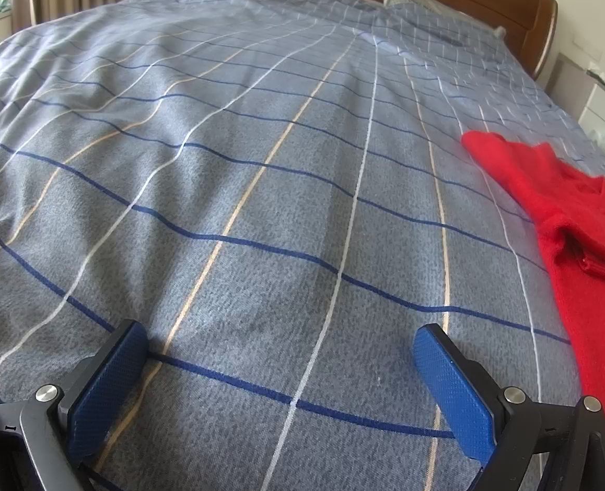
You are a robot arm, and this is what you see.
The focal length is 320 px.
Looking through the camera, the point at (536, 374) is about 10.1 cm away.
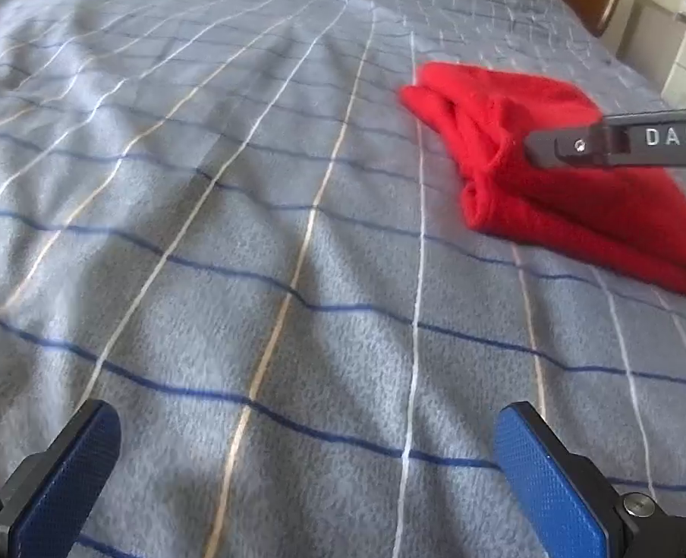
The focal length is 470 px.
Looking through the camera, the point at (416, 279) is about 19.0 cm away.
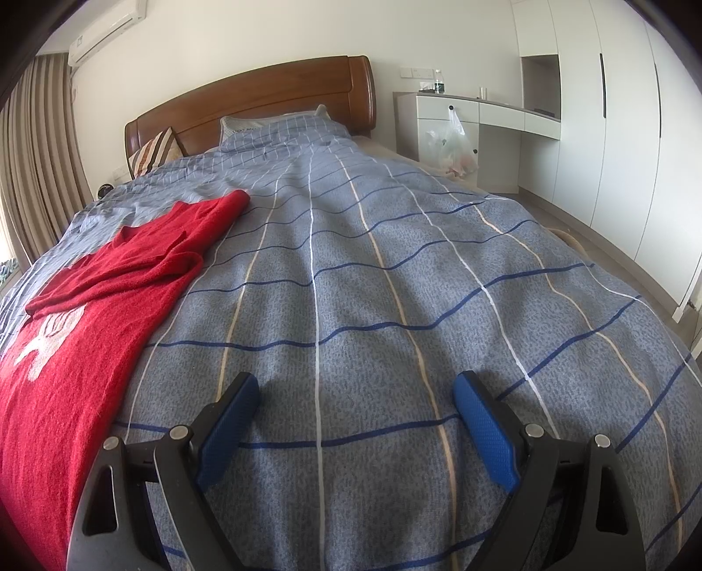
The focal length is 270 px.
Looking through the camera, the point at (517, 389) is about 8.3 cm away.
